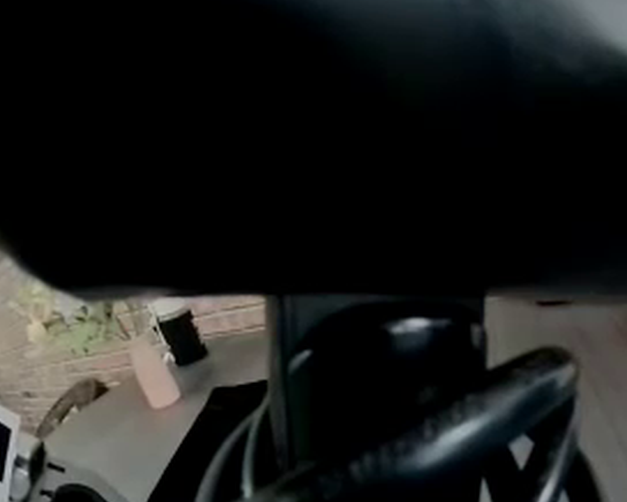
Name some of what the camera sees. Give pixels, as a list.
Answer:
- coiled cord (411, 473)

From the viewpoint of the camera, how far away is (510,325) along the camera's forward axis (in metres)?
0.490

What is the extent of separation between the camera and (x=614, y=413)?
0.740ft

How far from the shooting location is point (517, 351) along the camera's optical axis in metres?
0.405

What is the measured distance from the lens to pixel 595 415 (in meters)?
0.233

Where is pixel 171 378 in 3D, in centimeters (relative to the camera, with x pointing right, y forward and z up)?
(-26.5, 59.9, -21.7)

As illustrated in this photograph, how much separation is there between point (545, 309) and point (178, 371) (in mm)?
763

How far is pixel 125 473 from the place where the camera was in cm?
38.1

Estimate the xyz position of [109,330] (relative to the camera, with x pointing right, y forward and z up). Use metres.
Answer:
(-0.327, 0.526, -0.108)

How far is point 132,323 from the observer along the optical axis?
57.3 centimetres

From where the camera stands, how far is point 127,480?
0.366 metres

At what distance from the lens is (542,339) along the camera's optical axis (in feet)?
1.360
